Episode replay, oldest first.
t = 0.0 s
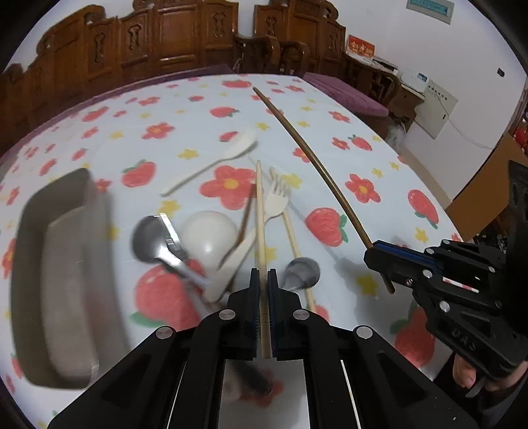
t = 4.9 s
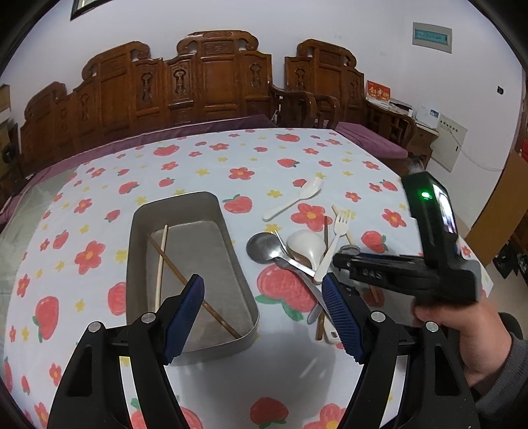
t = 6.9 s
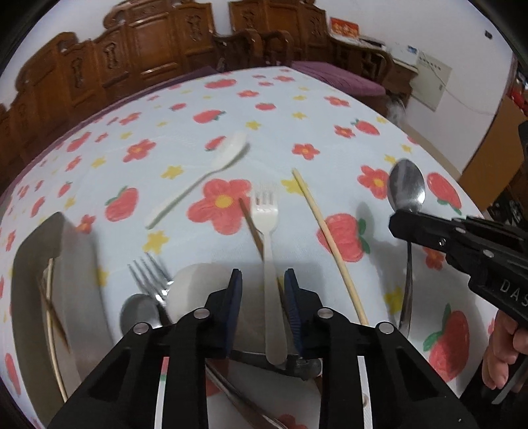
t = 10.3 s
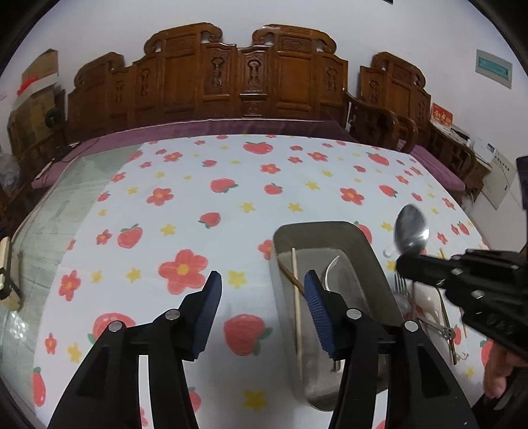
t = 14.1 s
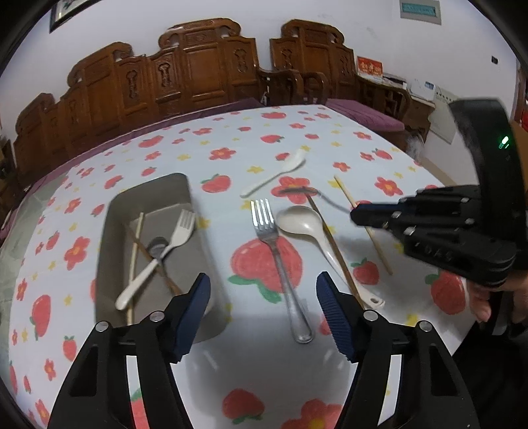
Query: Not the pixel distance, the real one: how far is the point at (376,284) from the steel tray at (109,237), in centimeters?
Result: around 32.0 centimetres
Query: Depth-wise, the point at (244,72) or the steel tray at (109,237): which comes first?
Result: the steel tray at (109,237)
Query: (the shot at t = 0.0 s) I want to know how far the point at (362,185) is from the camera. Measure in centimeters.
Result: around 26.7 centimetres
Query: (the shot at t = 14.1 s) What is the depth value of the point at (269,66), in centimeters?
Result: around 108.5 centimetres
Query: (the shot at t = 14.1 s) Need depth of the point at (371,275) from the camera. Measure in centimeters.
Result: around 20.4 centimetres
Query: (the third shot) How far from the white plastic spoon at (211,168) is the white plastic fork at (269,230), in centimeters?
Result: around 10.2 centimetres
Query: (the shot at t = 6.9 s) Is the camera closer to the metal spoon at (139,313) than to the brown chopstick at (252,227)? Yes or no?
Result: yes
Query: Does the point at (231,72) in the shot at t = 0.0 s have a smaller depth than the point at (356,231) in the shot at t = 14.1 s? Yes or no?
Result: no
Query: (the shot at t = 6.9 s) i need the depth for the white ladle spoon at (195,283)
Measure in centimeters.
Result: around 12.9 centimetres
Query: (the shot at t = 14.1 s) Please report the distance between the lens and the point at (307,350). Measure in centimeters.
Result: around 15.5 centimetres
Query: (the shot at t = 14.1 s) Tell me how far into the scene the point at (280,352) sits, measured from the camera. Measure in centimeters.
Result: around 15.5 centimetres
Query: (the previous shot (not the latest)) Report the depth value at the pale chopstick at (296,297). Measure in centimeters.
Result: around 22.8 centimetres
